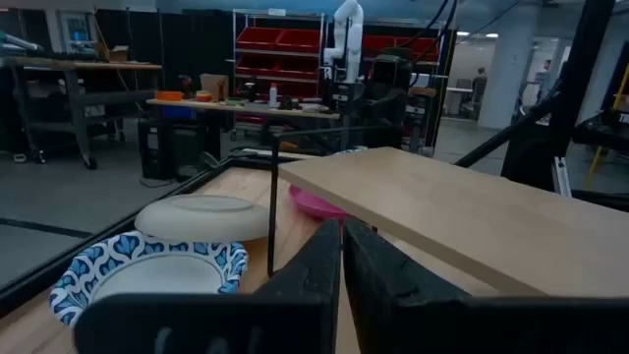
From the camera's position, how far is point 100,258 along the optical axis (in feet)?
1.135

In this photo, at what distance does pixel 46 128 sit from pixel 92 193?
123.0 centimetres

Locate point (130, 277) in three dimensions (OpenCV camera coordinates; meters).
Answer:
(-0.212, 0.110, 0.358)

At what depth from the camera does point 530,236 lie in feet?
0.750

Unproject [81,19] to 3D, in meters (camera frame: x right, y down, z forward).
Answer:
(-3.198, -2.193, 4.267)

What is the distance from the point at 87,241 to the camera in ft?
1.355

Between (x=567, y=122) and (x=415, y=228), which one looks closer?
(x=415, y=228)

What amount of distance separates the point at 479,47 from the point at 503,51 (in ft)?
1.032

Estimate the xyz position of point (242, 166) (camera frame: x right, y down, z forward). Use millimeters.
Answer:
(-198, -38, 847)

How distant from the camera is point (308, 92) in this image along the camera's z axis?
12.944ft

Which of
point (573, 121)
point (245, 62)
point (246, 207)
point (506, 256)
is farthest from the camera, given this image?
point (245, 62)

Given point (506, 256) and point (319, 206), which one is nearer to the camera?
point (506, 256)

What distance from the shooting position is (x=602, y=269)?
0.204 metres

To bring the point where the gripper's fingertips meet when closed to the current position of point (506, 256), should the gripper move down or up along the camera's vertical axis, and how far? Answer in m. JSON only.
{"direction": "down", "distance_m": 0.029}

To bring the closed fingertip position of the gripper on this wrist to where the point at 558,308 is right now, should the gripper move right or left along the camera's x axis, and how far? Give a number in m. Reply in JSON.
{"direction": "right", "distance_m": 0.017}

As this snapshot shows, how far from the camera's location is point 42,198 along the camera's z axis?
283.1 cm

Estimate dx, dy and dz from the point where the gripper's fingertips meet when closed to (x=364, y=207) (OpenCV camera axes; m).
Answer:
(0.028, 0.003, 0.146)

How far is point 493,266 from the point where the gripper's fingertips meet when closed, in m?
0.127

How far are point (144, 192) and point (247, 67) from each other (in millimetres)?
2021

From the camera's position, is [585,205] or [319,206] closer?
[585,205]

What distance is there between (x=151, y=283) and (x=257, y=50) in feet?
13.539

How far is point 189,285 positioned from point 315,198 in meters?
0.282

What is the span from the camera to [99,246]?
1.155 feet

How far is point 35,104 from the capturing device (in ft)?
11.714

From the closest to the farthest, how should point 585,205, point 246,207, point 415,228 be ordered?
point 415,228 → point 585,205 → point 246,207

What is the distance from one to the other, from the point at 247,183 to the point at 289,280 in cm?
67.6

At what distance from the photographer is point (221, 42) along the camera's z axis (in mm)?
4230
